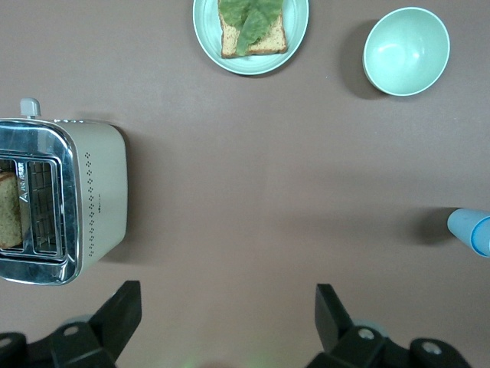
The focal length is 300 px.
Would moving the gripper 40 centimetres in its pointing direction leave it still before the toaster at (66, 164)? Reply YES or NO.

NO

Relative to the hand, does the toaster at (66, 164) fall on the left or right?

left

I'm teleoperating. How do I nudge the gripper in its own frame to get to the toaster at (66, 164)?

24.7 centimetres left; 7.2 centimetres up; 26.2 centimetres forward

